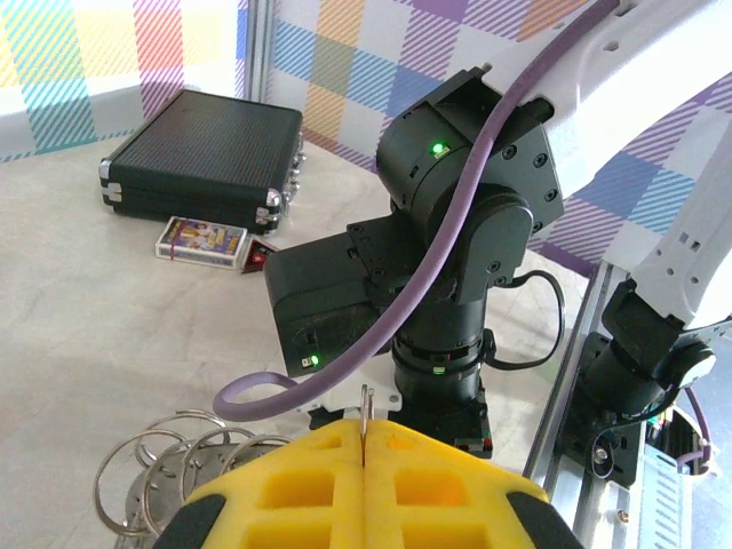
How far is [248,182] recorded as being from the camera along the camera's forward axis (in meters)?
0.529

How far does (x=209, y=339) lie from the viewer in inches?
16.73

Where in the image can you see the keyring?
(172, 467)

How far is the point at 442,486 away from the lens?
0.239ft

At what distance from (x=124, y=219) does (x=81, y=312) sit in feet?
0.525

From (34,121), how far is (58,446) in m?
0.500

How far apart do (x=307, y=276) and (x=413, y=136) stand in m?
0.085

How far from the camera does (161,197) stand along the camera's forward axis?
518 mm

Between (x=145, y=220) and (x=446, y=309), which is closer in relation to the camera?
(x=446, y=309)

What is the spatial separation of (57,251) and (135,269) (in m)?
0.083

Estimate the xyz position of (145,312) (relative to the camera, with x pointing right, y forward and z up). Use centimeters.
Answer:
(-20.7, 43.3, -3.6)

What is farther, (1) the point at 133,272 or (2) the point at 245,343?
(1) the point at 133,272

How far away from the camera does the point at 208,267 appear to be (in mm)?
503

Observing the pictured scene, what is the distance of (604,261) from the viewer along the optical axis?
0.720 meters

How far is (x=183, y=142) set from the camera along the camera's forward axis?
574mm

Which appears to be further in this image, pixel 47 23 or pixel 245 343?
pixel 47 23

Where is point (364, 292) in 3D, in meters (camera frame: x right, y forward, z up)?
(0.002, 0.222, -0.008)

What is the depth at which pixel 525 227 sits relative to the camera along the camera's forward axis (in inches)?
7.65
